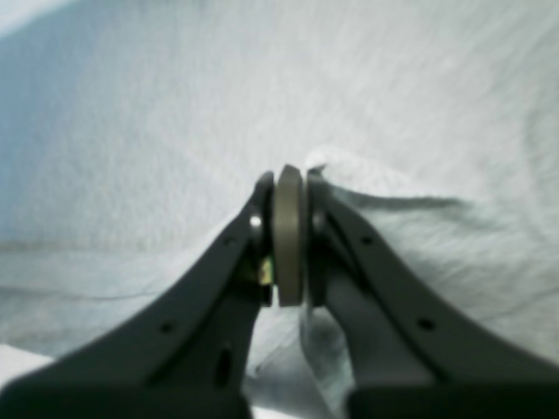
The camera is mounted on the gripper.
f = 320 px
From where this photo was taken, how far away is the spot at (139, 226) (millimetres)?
~253 mm
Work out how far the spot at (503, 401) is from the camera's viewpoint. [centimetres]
~3.6 cm
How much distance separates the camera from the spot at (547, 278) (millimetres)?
~137 mm
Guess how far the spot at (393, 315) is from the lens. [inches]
~2.3 in
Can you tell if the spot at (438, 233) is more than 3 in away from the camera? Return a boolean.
true
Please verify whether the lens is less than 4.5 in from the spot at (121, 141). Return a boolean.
false
